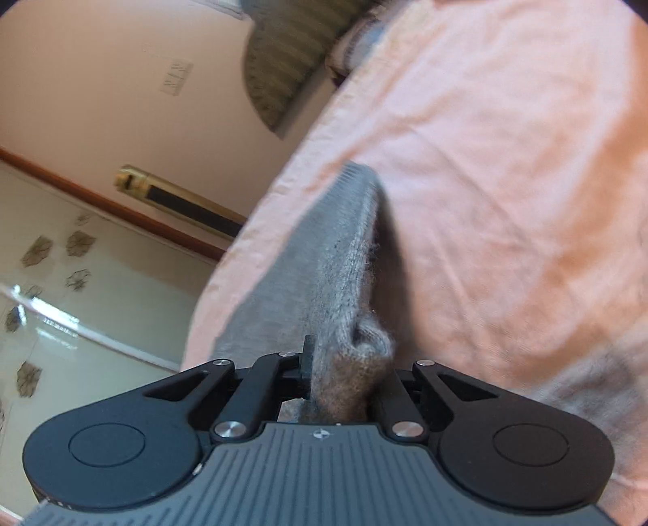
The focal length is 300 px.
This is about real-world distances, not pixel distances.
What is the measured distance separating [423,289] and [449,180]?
74 millimetres

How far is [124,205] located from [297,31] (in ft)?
4.01

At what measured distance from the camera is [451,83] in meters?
0.20

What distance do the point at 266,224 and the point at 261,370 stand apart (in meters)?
0.46

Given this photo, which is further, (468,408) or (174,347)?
(174,347)

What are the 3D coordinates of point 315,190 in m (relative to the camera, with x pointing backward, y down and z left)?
(-0.383, -0.104, 0.005)

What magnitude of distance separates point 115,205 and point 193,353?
1184 mm

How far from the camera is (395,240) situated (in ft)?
0.67

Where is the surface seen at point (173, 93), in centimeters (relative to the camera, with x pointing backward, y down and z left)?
(-106.5, -79.2, 65.4)

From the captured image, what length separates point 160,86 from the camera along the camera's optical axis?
103.5 cm

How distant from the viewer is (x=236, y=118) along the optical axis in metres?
1.18

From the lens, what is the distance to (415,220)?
0.19 m

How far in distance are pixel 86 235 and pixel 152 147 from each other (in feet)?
1.79

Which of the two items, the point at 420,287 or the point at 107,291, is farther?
the point at 107,291

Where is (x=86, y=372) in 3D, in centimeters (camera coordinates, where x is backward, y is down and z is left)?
(-75.8, 34.8, 79.2)

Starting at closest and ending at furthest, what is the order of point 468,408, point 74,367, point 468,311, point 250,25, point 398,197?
point 468,408
point 468,311
point 398,197
point 74,367
point 250,25

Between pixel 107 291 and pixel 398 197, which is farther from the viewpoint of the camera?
pixel 107 291

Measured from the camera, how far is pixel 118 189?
3.604ft

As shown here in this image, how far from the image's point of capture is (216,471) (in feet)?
0.14

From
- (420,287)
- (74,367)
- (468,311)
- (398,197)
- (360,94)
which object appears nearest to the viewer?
(468,311)

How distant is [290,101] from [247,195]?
0.50 meters

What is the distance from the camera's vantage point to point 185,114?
1132mm

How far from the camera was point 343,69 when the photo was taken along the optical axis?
82.5cm
